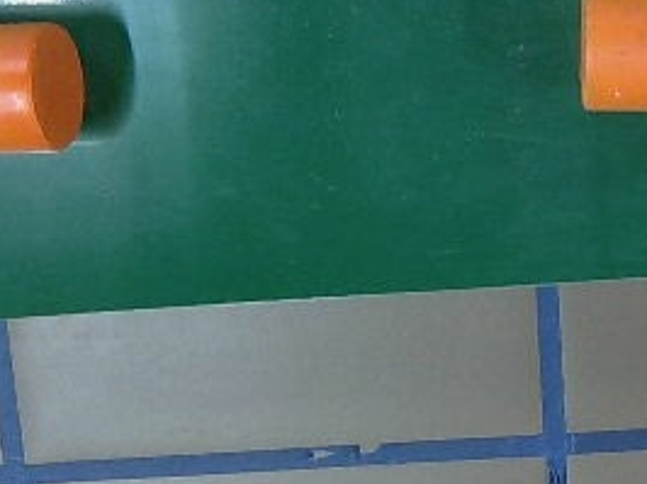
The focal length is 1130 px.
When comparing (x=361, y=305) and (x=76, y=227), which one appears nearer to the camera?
(x=76, y=227)

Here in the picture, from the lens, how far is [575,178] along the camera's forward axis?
0.412m

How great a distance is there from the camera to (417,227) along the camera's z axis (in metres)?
0.424

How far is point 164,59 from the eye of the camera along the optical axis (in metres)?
0.430

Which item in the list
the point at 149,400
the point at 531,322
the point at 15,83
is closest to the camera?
the point at 15,83

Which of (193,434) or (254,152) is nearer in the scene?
(254,152)

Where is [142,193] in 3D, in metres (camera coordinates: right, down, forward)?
(-0.067, -0.019, 0.441)

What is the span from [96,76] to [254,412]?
6.83 inches

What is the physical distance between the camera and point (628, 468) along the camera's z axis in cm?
50.3

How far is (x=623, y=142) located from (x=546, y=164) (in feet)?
0.098

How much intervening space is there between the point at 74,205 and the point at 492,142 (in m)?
0.160

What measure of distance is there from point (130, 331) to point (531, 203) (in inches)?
8.00

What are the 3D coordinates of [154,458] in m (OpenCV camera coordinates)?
(-0.075, 0.098, 0.538)

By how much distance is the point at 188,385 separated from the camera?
528 millimetres

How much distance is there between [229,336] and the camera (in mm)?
520

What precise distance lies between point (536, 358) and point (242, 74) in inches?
7.25

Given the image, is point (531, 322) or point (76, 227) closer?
point (76, 227)

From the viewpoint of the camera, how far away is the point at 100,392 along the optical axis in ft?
1.756

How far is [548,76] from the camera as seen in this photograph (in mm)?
407

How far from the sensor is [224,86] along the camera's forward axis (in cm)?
42.8

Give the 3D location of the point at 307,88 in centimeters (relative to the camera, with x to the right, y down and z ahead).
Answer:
(-0.6, -5.7, 42.2)

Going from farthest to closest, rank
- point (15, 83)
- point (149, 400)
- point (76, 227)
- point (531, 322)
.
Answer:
1. point (149, 400)
2. point (531, 322)
3. point (76, 227)
4. point (15, 83)

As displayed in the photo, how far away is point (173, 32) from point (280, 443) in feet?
0.654
